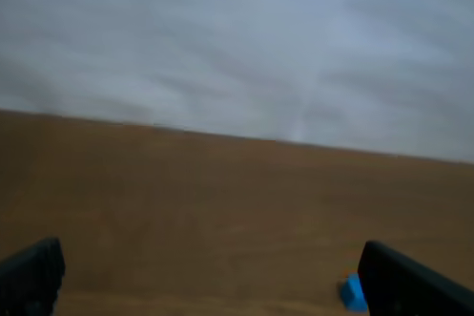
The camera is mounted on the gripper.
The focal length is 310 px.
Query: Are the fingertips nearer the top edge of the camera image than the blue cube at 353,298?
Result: yes
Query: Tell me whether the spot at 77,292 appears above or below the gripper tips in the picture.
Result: below
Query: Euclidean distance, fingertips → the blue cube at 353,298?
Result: 14.2in
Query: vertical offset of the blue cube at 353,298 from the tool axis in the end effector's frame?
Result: down: 10.2in
